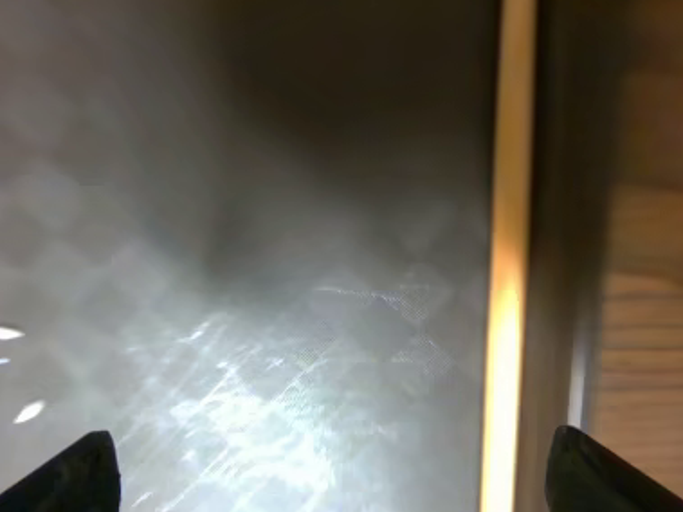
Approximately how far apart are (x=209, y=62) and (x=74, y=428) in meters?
0.092

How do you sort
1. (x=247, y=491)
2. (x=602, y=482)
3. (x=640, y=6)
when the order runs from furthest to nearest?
(x=247, y=491) → (x=640, y=6) → (x=602, y=482)

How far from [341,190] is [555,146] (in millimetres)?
48

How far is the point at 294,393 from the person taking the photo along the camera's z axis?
0.140 meters

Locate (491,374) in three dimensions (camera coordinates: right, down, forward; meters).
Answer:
(0.036, 0.028, 0.140)

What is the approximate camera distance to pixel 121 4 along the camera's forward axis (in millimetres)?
118

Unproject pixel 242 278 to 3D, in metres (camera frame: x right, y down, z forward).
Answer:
(-0.022, 0.005, 0.133)

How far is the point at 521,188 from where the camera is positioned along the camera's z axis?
5.10 inches

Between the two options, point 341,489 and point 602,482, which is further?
point 341,489

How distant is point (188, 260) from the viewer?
13.1 cm

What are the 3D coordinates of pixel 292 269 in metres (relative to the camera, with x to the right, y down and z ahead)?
(-0.011, 0.003, 0.133)

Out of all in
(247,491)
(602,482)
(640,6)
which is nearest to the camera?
(602,482)

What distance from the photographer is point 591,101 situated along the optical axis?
5.02 inches

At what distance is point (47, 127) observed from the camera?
4.86 inches

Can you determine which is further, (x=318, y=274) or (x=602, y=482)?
(x=318, y=274)

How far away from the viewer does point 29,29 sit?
11.9 centimetres

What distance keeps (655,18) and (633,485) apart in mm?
97

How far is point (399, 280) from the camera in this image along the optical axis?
0.134 meters

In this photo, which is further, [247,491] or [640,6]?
[247,491]

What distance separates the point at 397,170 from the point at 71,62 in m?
0.072

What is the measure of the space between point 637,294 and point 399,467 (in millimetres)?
71

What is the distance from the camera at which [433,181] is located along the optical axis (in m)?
0.129

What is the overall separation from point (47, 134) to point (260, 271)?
0.176 ft
